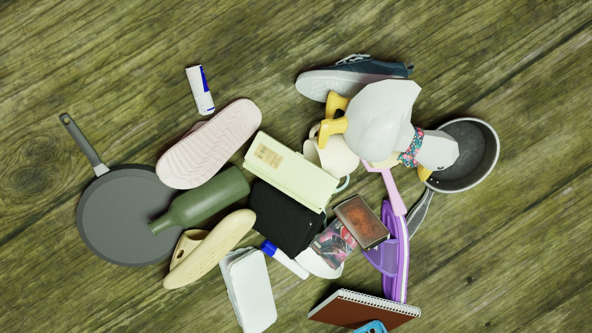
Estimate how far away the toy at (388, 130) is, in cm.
79.2
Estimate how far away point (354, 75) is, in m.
0.809
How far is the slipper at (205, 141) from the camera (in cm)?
85.0
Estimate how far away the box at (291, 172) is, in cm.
85.2
